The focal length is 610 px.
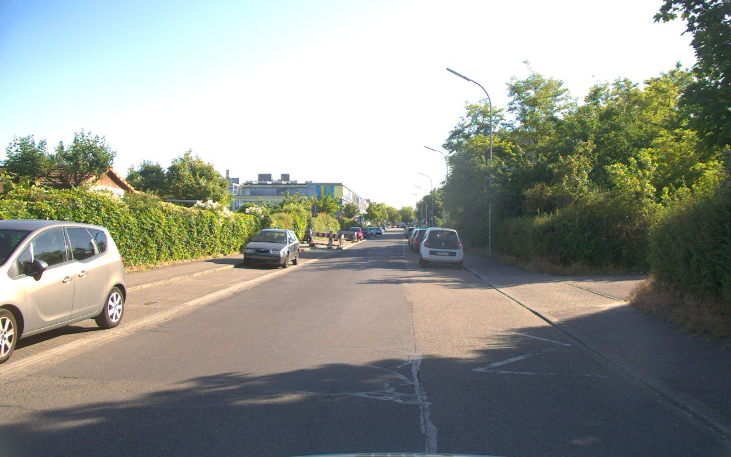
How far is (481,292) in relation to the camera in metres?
15.6

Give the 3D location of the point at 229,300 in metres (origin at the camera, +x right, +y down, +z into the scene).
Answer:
(-3.00, 1.52, 12.92)

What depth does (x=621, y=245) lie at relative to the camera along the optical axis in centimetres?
2048

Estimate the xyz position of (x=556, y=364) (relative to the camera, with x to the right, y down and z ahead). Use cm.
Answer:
(212, 152, 703)

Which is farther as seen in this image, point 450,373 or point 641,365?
point 641,365

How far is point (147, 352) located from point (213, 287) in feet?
27.6

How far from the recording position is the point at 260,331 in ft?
28.9

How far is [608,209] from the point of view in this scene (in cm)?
2020

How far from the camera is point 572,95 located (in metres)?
47.4

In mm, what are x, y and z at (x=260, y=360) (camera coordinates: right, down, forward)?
(-1234, 1446, 6849)

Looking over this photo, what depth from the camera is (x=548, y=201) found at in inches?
985

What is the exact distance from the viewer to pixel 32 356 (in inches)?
282

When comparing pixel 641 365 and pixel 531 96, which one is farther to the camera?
pixel 531 96

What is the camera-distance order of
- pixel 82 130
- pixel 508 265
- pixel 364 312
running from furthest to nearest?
pixel 508 265
pixel 82 130
pixel 364 312

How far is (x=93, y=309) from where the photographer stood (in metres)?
9.06

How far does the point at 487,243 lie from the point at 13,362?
28.1 meters

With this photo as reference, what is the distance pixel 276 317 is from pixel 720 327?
662 centimetres

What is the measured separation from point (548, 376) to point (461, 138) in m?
36.0

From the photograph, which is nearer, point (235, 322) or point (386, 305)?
point (235, 322)

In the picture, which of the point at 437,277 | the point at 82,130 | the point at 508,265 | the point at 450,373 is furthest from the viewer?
the point at 508,265

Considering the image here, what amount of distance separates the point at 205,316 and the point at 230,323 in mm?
977

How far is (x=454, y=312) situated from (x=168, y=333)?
514 centimetres

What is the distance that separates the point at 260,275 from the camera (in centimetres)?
2008
